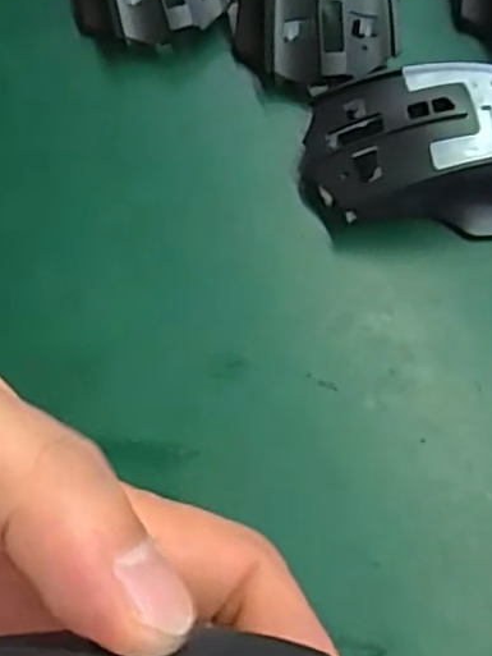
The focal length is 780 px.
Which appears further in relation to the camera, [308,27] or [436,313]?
[308,27]

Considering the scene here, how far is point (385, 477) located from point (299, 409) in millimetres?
37

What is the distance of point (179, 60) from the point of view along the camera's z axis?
0.35m

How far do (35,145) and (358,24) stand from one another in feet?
0.50

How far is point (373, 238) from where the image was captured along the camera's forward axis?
31.7 centimetres

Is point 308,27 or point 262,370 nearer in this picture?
point 262,370

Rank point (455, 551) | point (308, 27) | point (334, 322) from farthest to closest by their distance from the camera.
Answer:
point (308, 27)
point (334, 322)
point (455, 551)

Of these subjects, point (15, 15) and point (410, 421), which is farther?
point (15, 15)

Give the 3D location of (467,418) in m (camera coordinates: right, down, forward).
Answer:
(0.078, 0.032, 0.285)

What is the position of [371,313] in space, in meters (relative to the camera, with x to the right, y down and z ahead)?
(0.048, -0.006, 0.301)

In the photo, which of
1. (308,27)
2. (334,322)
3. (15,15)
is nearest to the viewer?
(334,322)

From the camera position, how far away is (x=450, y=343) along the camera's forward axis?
29.6cm

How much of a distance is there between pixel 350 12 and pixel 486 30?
65mm

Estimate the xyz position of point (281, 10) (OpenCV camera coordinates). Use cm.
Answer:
(1.6, -13.9, 33.3)

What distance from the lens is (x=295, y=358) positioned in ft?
0.96

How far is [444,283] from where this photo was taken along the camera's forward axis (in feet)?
1.00

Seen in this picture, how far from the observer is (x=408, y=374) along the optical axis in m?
0.29

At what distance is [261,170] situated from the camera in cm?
33.0

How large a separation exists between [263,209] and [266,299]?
4.3 centimetres

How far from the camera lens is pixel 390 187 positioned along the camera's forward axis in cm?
29.3

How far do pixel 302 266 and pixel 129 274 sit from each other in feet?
0.23

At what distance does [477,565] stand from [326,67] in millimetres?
202

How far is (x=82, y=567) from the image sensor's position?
125 mm
